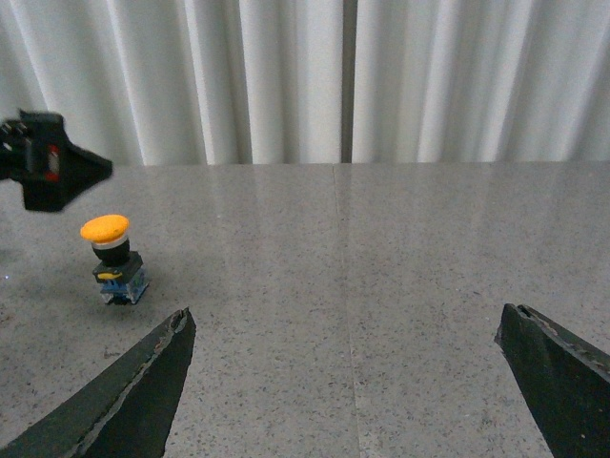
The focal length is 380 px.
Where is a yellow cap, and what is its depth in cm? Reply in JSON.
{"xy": [107, 228], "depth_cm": 31.2}
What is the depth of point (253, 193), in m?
0.556
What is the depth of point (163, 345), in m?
0.082
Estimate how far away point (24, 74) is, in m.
0.629
